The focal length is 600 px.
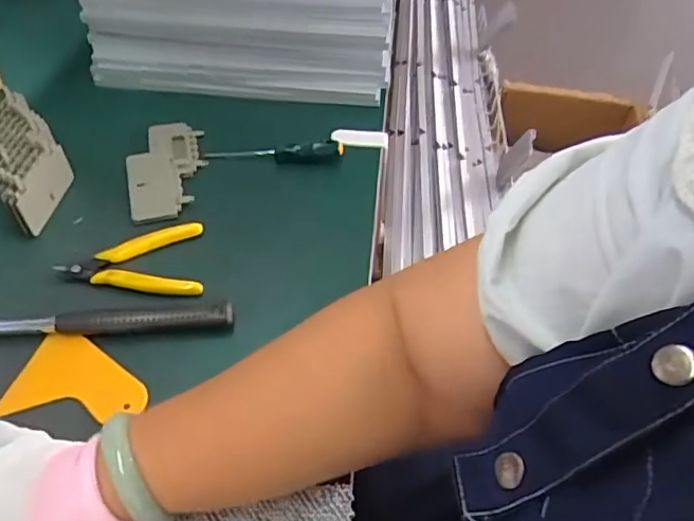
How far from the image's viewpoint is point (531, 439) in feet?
0.80

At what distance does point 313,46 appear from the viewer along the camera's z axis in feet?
2.18

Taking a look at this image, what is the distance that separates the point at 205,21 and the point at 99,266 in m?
0.31

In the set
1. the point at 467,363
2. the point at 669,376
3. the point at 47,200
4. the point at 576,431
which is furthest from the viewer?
the point at 47,200

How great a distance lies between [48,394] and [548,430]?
14.04 inches

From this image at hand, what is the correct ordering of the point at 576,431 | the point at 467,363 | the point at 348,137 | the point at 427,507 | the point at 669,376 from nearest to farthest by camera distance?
the point at 669,376 → the point at 576,431 → the point at 467,363 → the point at 427,507 → the point at 348,137

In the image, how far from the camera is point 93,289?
49.7cm

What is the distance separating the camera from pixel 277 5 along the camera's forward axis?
2.095 feet

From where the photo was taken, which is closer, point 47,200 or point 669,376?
point 669,376

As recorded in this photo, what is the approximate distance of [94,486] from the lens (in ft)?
1.10

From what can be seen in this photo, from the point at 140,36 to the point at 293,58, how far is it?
6.87 inches

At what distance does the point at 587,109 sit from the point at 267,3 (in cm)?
75.2

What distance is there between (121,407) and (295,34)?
0.43 meters

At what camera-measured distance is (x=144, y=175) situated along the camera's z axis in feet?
1.90

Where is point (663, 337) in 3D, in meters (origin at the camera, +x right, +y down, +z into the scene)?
(0.111, 0.027, 0.210)

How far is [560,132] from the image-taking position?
3.822 ft

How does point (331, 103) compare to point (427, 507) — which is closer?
point (427, 507)

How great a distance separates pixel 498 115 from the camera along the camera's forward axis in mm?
1047

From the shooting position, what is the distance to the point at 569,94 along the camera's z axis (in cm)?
113.8

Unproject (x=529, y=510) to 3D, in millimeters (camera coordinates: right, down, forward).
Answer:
(71, 97, 233)

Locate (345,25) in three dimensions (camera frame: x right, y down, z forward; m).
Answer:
(-0.002, -0.255, 0.650)

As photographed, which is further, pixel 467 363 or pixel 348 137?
pixel 348 137

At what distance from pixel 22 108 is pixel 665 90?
3.549 feet
